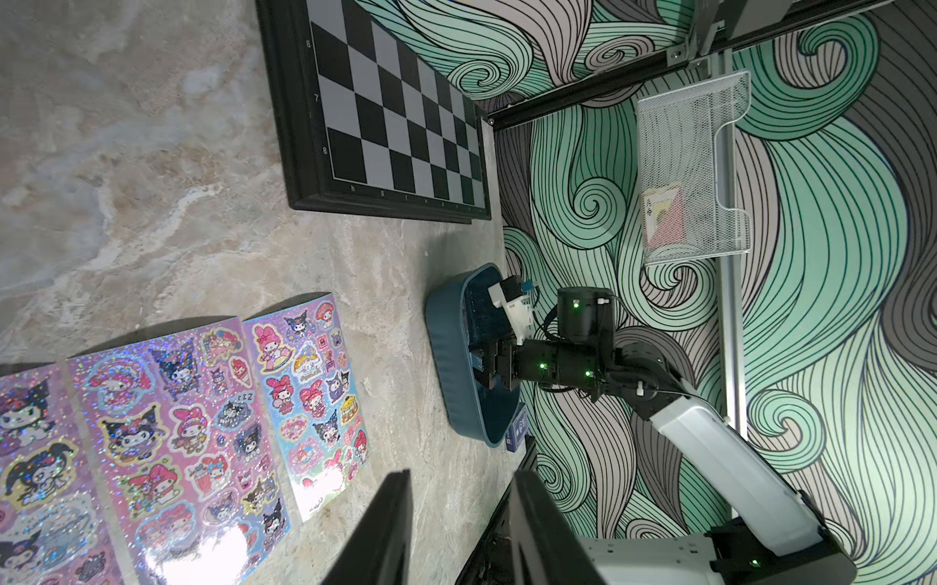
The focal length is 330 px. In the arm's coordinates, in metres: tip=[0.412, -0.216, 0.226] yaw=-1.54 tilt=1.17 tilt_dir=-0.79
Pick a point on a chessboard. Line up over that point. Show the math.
Chessboard: pixel (378, 128)
Going straight down, the gripper lands at: (160, 425)
Gap right in the image ≈ 0.124 m
Gap up in the image ≈ 0.259 m
Image right, in the arm's axes = (cos(yaw), sin(yaw)) = (cos(-1.54), sin(-1.54)) = (0.031, -1.000)
Image up, in the arm's axes = (-sin(yaw), cos(yaw)) = (1.000, 0.031)
Move = gap right * image right + gap up * image up = 0.124 * (0.031, -1.000) + 0.259 * (1.000, 0.031) = (0.263, -0.116) m
New position = tip + move = (0.412, -0.216) + (0.263, -0.116) = (0.675, -0.332) m
Length of the move = sqrt(0.263^2 + (-0.116)^2) = 0.287 m
Lined up to begin with (within 0.02 m)? 0.287 >= 0.02, so no
